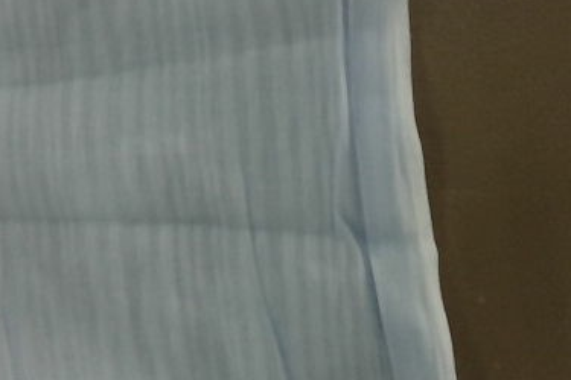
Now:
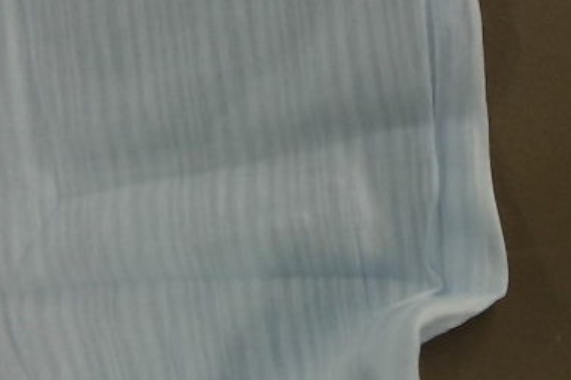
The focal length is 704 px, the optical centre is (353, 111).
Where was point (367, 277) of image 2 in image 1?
[255, 227]
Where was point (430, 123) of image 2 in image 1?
[338, 34]
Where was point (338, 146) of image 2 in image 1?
[226, 58]
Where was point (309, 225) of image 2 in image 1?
[185, 154]
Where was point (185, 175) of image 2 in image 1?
[29, 86]
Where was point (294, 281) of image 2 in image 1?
[164, 229]
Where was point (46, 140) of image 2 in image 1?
out of view
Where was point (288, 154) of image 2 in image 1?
[162, 63]
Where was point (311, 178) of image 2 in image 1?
[190, 95]
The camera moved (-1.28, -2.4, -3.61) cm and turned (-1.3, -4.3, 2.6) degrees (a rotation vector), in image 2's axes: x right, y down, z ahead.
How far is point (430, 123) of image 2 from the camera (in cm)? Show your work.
Same point in image 1: (338, 34)
Lens distortion: small
Corrected for the turn = (338, 34) rotated by (1.3, 4.3, -2.6) degrees = (387, 17)
Disparity in y = 17 − 123 = -106 px
Pixels from centre = 17 − 111 = -94 px
Depth = (focal length × move down − pixels from centre × move ahead) ÷ disparity = (704 × (-2.4) − (-94) × (-3.61)) ÷ (-106) = (-1689.6 − 339.34) ÷ (-106) = -2028.94 ÷ (-106) = 19.1 cm
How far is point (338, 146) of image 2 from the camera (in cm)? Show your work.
Same point in image 1: (226, 58)
Lens distortion: small
Corrected for the turn = (226, 58) rotated by (1.3, 4.3, -2.6) degrees = (277, 47)
Disparity in y = 47 − 146 = -99 px
Pixels from centre = 47 − 111 = -64 px
Depth = (focal length × move down − pixels from centre × move ahead) ÷ disparity = (704 × (-2.4) − (-64) × (-3.61)) ÷ (-99) = (-1689.6 − 231.04) ÷ (-99) = -1920.64 ÷ (-99) = 19.4 cm
